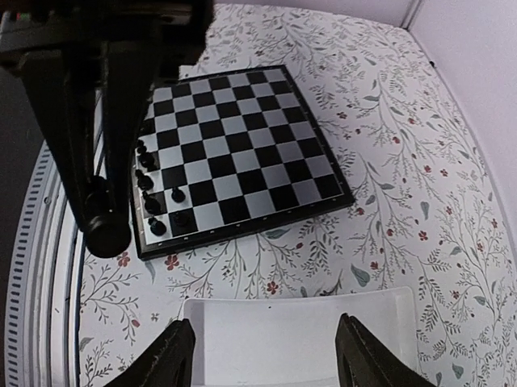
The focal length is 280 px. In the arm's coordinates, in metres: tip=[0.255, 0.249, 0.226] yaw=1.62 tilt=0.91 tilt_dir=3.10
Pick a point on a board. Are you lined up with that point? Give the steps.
Board: at (234, 139)
Spot straight below the gripper: (240, 323)
Offset right in the picture ~ -0.011 m
Offset up in the picture ~ 0.239 m
Picture right, in the arm's axes = (cos(yaw), sin(yaw)) = (cos(1.62), sin(1.62)) = (-0.049, 0.999)
Picture up, in the arm's axes = (-sin(yaw), cos(yaw)) = (-0.999, -0.049)
Move = offset right * picture right + offset up * picture up = -0.011 * (-0.049, 0.999) + 0.239 * (-0.999, -0.049) = (-0.238, -0.023) m
Goal = tip + move = (0.255, 0.249) + (-0.238, -0.023) = (0.017, 0.226) m
Length of the move = sqrt((-0.238)**2 + (-0.023)**2) = 0.239 m
Lined up (within 0.02 m)? 0.239 >= 0.02, so no
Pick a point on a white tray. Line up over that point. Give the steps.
White tray: at (257, 342)
Spot straight below the gripper: (240, 323)
Offset right in the picture ~ 0.018 m
Offset up in the picture ~ -0.022 m
Picture right, in the arm's axes = (cos(yaw), sin(yaw)) = (cos(1.62), sin(1.62)) = (-0.049, 0.999)
Picture up, in the arm's axes = (-sin(yaw), cos(yaw)) = (-0.999, -0.049)
Move = offset right * picture right + offset up * picture up = 0.018 * (-0.049, 0.999) + (-0.022) * (-0.999, -0.049) = (0.021, 0.019) m
Goal = tip + move = (0.255, 0.249) + (0.021, 0.019) = (0.276, 0.268) m
Length of the move = sqrt(0.021**2 + 0.019**2) = 0.028 m
Lined up to begin with (within 0.02 m)? 0.028 >= 0.02, so no
